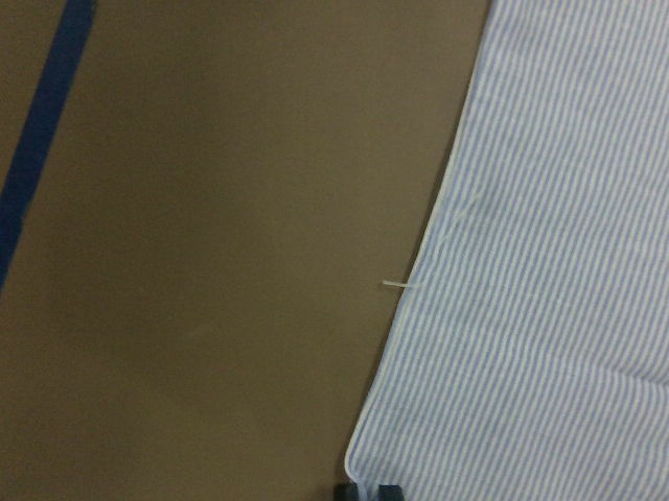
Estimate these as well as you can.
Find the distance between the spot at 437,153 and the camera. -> 15.3cm.
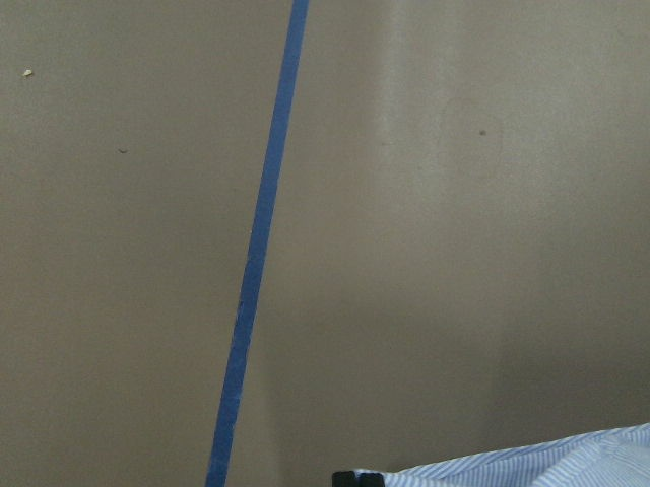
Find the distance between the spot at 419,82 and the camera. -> 28.7cm.
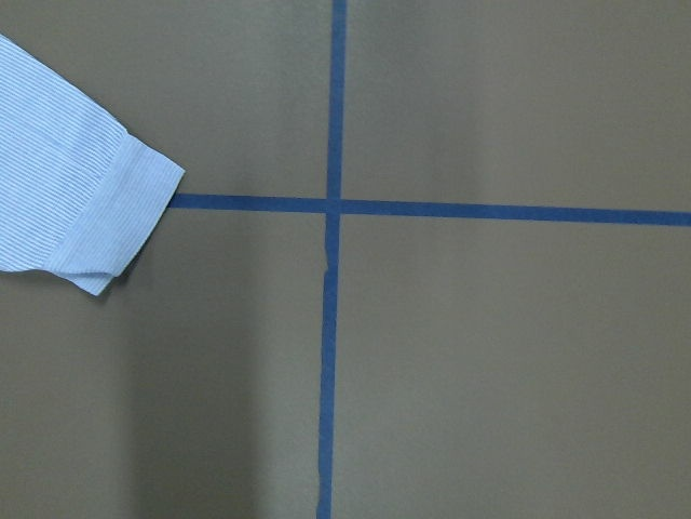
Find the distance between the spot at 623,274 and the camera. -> 35.4cm.
